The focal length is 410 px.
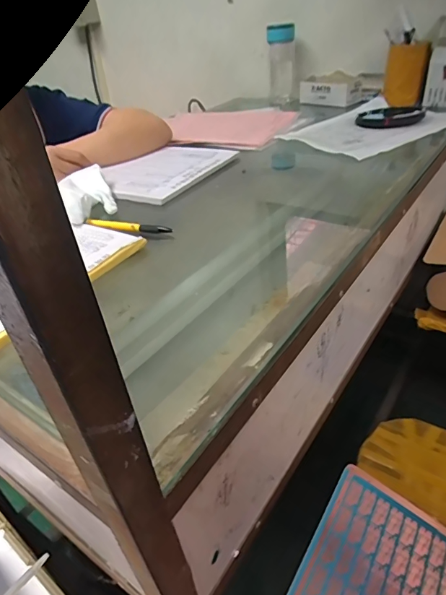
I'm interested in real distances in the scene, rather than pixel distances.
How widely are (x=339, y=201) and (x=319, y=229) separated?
0.175 m

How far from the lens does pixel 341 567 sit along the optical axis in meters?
0.361

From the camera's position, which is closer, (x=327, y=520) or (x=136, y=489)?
(x=136, y=489)

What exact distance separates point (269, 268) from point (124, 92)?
0.802 metres

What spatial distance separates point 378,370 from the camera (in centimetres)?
140.3

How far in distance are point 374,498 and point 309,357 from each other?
15.6 centimetres

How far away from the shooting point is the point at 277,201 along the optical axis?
4.260 ft

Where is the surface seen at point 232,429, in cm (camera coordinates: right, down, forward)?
(0.6, 9.1, 28.2)

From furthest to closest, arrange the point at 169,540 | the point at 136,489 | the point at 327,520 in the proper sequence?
the point at 327,520 → the point at 169,540 → the point at 136,489

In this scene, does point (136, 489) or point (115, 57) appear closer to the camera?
point (136, 489)

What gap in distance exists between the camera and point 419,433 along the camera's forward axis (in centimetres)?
74.9

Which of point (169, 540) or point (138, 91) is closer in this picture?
point (169, 540)

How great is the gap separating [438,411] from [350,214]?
746mm

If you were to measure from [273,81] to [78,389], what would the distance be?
1.059m

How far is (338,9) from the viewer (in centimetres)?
100.2

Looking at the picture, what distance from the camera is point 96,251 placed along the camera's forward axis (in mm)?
459

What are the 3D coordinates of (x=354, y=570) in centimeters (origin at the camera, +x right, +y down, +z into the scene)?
(11.6, 24.0, 36.2)

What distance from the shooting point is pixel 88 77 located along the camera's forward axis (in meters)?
1.423

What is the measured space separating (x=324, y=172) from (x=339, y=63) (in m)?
0.309

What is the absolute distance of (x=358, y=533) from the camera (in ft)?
1.250

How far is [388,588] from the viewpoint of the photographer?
0.355 meters

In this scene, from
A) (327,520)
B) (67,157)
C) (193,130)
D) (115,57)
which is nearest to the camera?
(327,520)

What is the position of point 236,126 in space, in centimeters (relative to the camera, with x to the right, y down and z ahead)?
(3.0, -38.6, 92.7)
